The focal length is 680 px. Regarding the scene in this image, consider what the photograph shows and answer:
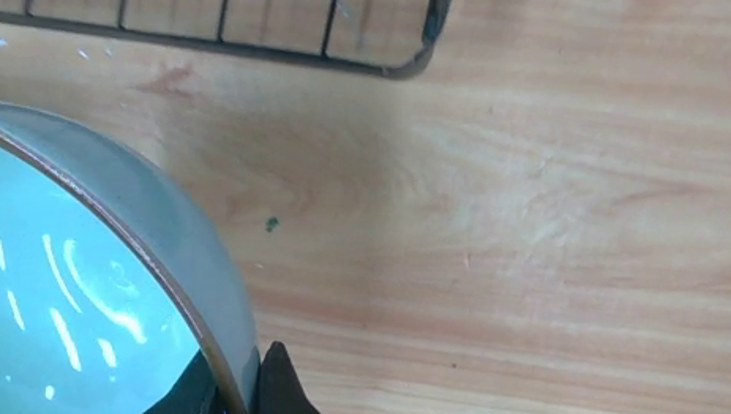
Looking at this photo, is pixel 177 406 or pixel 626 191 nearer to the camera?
pixel 177 406

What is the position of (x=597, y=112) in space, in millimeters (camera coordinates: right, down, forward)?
(77, -31, 244)

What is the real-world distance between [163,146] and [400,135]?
0.296 feet

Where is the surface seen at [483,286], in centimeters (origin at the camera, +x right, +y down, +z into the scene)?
(4.2, 2.9, 25.4)

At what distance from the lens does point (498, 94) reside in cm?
24.5

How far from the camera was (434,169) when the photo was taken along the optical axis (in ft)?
0.821

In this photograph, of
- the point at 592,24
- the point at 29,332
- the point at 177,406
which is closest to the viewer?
the point at 177,406

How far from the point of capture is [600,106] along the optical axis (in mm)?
243

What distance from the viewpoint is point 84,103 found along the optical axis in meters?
0.258

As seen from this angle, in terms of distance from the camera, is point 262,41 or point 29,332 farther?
point 262,41

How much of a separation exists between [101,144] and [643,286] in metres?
0.197

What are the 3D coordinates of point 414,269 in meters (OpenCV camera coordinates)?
(0.017, 0.023, 0.255)

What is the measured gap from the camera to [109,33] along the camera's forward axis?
25.4cm

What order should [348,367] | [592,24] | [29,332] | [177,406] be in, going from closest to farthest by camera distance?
[177,406] < [29,332] < [592,24] < [348,367]

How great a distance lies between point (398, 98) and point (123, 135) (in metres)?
0.106

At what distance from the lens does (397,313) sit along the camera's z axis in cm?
25.8

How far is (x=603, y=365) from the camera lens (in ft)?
0.832

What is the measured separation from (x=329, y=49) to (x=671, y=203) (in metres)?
0.128

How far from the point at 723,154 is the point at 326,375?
0.516ft

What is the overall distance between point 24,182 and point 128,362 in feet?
0.165

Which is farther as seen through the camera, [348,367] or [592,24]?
[348,367]

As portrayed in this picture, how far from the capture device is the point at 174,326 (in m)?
0.156

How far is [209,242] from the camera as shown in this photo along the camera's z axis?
124mm
